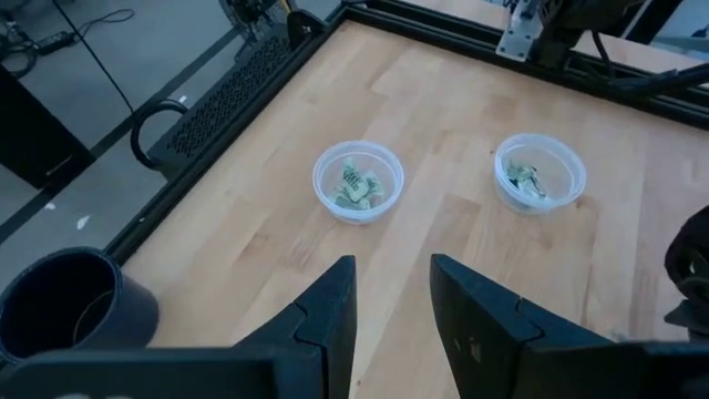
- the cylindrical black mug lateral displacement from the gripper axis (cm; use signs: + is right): -29.8
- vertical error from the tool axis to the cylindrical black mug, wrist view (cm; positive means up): -16.5
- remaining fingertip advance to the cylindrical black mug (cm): 20.6
